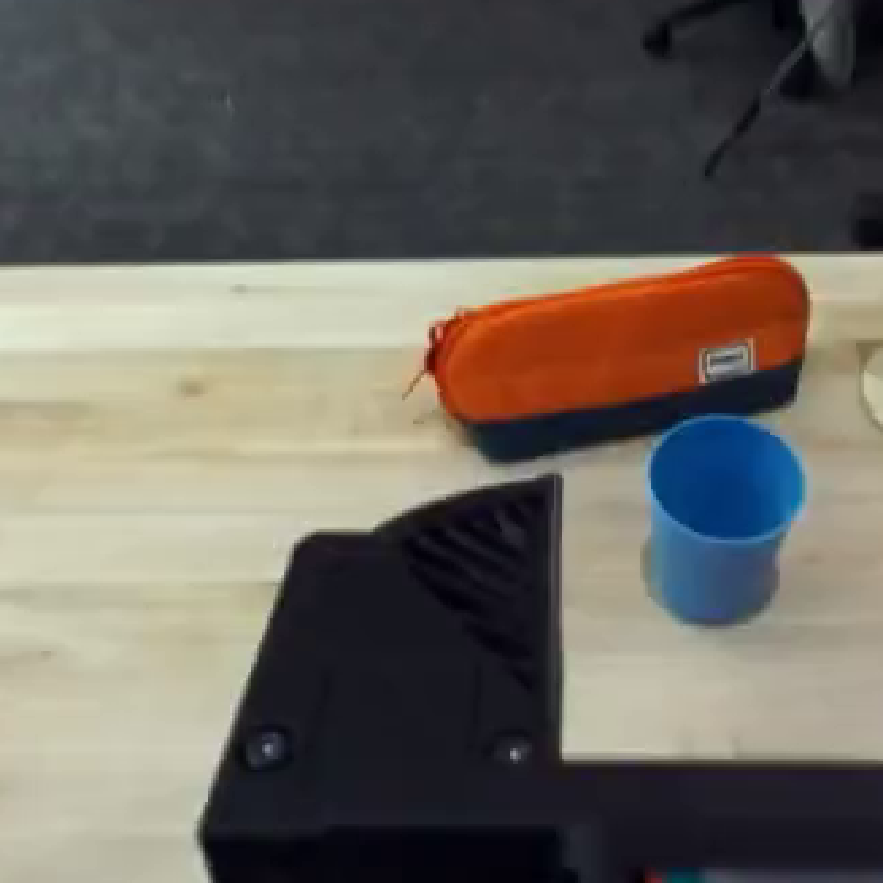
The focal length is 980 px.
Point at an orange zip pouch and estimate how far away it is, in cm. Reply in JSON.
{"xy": [565, 371], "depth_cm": 57.4}
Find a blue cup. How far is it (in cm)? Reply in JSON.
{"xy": [722, 468], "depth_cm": 52.1}
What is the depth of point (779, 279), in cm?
58.1
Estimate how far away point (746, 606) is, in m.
0.506
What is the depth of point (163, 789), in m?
0.470
